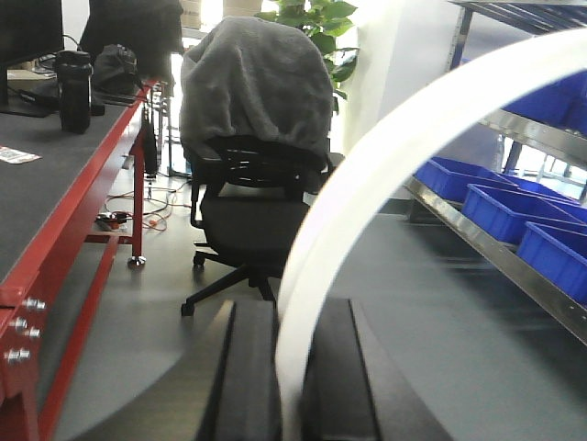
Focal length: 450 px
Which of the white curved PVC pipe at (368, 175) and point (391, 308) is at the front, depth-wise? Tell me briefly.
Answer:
I'd say the white curved PVC pipe at (368, 175).
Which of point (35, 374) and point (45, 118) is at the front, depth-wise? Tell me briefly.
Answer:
I'd say point (35, 374).
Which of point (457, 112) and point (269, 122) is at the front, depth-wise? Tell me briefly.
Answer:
I'd say point (457, 112).
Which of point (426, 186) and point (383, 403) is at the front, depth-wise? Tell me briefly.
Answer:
I'd say point (383, 403).
